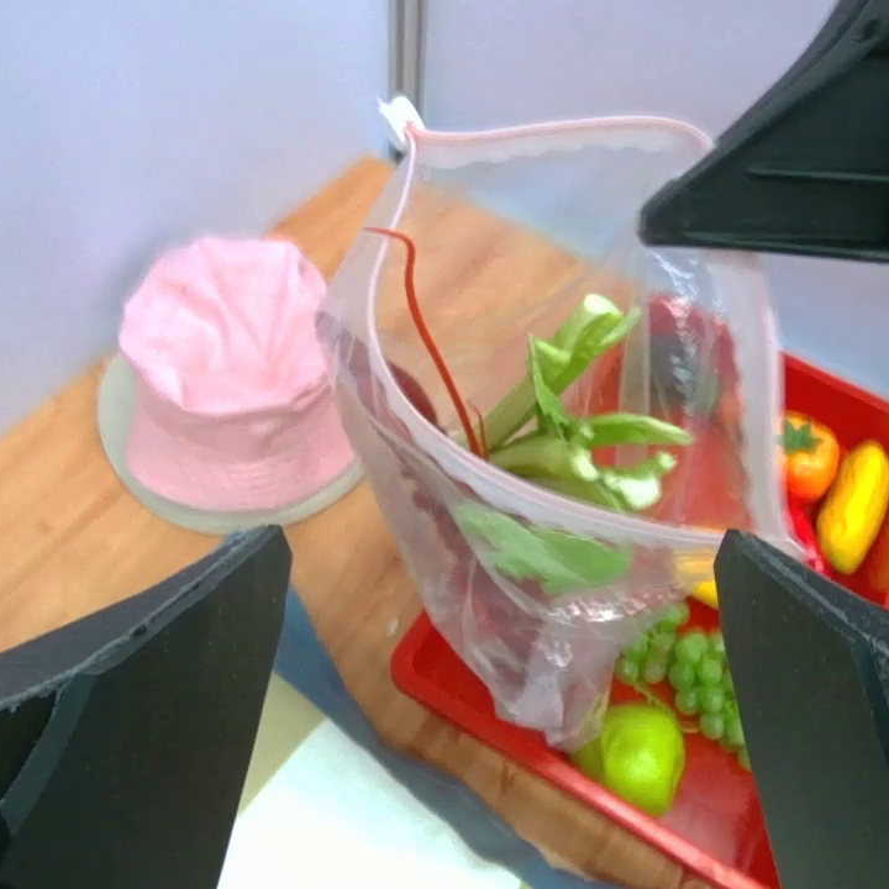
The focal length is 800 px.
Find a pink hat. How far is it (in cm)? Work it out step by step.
Pixel: (240, 448)
Edge pixels: (228, 240), (242, 512)
Span in the image = √((242 − 228)² + (512 − 240)²) = 272 px
Real span ≈ 21.6 cm
Distance from the camera = focal length × real span / span in the image = 800 × 21.6 / 272 = 63.5 cm
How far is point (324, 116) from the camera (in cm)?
83.6
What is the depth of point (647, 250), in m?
0.271
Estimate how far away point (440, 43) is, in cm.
86.5
